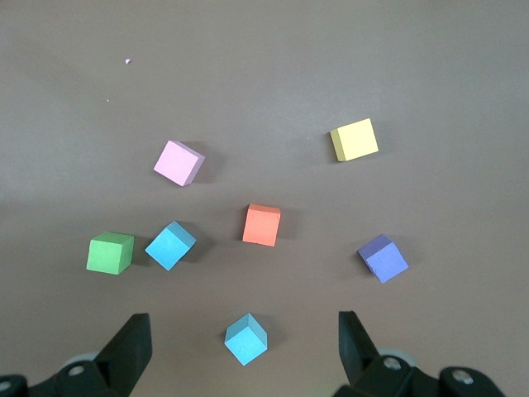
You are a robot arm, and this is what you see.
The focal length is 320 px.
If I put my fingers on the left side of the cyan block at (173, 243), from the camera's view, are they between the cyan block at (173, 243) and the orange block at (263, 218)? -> no
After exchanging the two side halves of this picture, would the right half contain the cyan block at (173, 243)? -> yes
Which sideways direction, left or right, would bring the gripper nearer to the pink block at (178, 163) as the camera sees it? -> left
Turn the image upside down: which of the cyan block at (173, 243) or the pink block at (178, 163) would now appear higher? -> the cyan block
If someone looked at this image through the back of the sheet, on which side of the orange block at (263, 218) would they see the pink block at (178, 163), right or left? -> right
